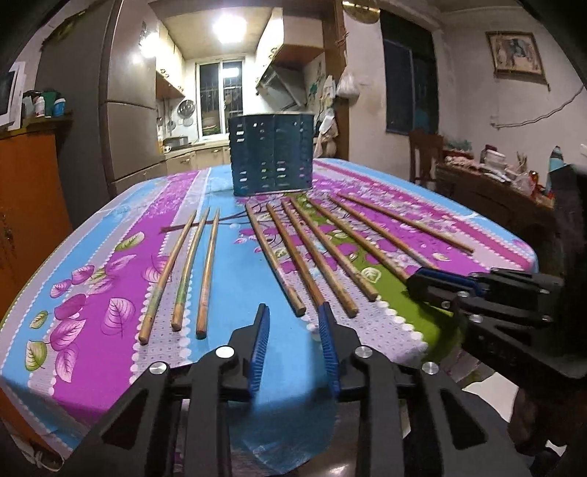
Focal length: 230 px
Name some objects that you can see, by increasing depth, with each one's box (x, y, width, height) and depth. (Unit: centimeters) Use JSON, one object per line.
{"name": "wooden chopstick", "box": [139, 210, 58, 135], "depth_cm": 11.6}
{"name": "wooden chopstick", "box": [171, 207, 39, 124], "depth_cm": 12.8}
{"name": "wooden chopstick", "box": [196, 208, 24, 132], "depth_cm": 13.0}
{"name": "wooden chopstick", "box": [245, 203, 61, 114], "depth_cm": 13.9}
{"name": "wooden chopstick", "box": [281, 200, 77, 118], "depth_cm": 13.9}
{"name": "wooden chopstick", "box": [266, 204, 59, 105], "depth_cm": 14.7}
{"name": "wooden chopstick", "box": [291, 199, 88, 103], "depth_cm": 15.0}
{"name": "wooden chopstick", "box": [307, 197, 102, 86], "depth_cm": 17.3}
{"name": "wooden chopstick", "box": [329, 197, 109, 72], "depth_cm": 21.4}
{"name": "wooden chopstick", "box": [338, 193, 136, 61], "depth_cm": 22.3}
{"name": "dark green plastic basket", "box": [229, 113, 85, 83], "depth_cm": 34.8}
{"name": "white plastic bag", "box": [337, 66, 23, 34], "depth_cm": 125.7}
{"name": "wooden chair", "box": [409, 129, 35, 59], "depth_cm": 163.4}
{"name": "range hood", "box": [257, 66, 50, 45], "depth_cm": 193.5}

